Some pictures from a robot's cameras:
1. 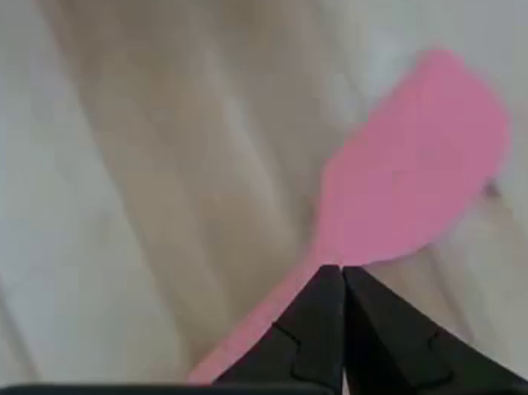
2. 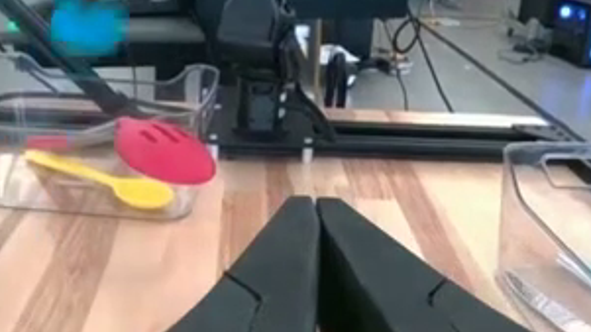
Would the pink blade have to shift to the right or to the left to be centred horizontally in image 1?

Left

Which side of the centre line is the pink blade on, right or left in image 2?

Left

